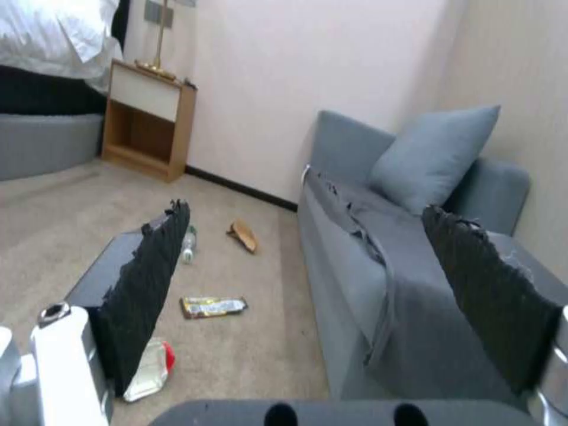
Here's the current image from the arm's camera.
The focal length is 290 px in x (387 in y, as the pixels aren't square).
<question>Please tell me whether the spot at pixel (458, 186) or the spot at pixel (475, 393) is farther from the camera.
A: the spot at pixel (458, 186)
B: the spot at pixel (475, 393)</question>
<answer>A</answer>
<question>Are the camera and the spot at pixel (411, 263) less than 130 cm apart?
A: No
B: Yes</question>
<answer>B</answer>
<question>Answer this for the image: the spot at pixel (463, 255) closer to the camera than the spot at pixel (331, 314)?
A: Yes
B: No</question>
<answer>A</answer>
